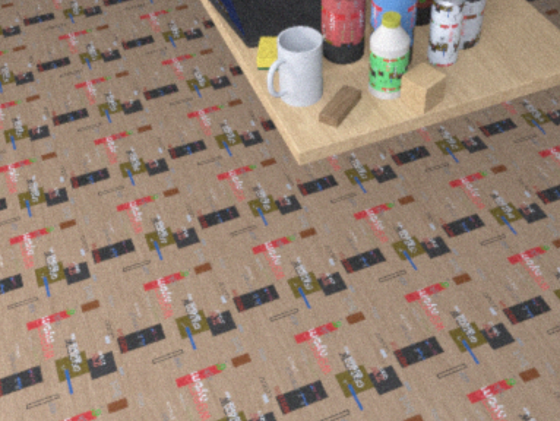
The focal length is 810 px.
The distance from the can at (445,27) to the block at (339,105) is 0.22 m.
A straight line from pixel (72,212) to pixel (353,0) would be 1.05 m long.
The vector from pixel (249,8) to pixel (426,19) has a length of 0.34 m.
